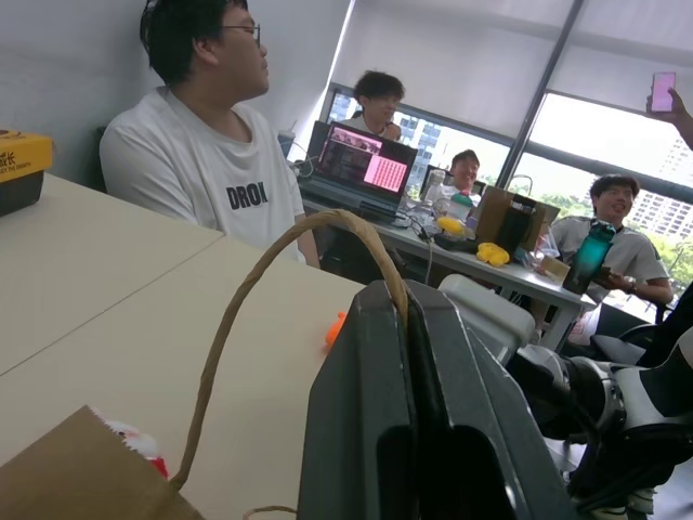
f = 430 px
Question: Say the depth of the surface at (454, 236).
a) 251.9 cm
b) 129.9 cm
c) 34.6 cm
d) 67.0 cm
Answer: b

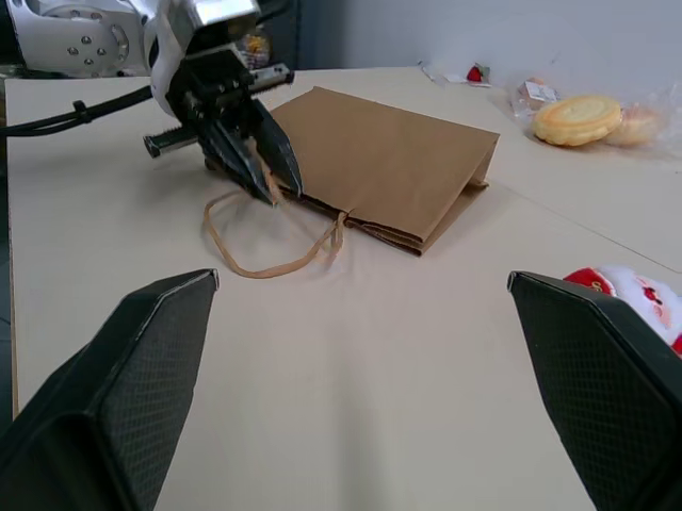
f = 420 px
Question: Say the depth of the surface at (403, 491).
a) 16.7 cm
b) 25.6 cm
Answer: a

